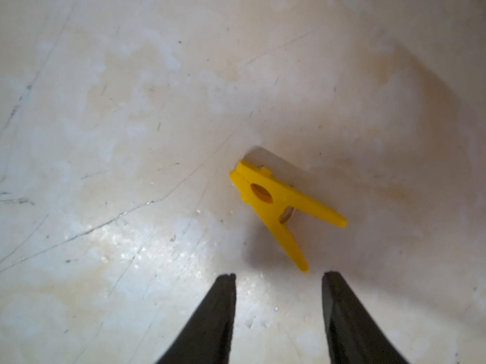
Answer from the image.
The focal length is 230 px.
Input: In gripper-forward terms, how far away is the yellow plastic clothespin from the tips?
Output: 2.5 centimeters.
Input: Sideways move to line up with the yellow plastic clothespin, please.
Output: Left: 0.7 centimeters.
